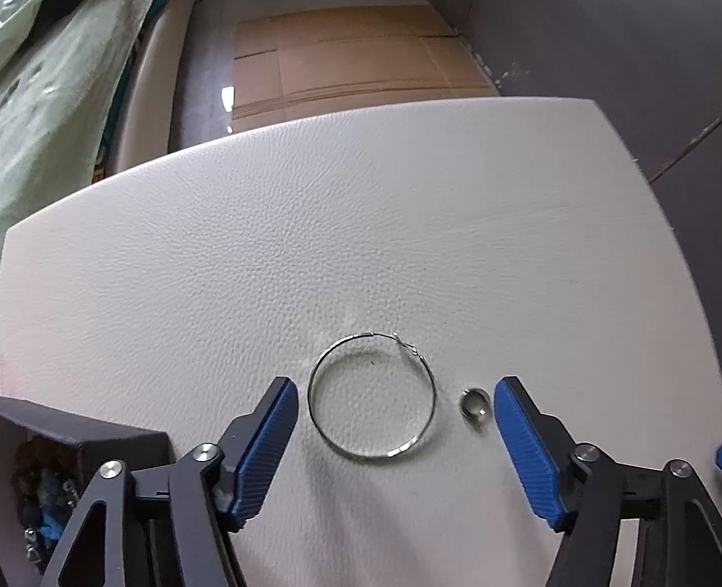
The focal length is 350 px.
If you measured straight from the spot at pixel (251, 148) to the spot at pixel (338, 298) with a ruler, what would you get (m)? 0.093 meters
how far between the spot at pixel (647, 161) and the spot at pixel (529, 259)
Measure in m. 0.533 meters
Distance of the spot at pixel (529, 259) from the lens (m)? 0.153 meters
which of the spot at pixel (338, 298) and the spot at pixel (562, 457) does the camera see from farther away the spot at pixel (338, 298)
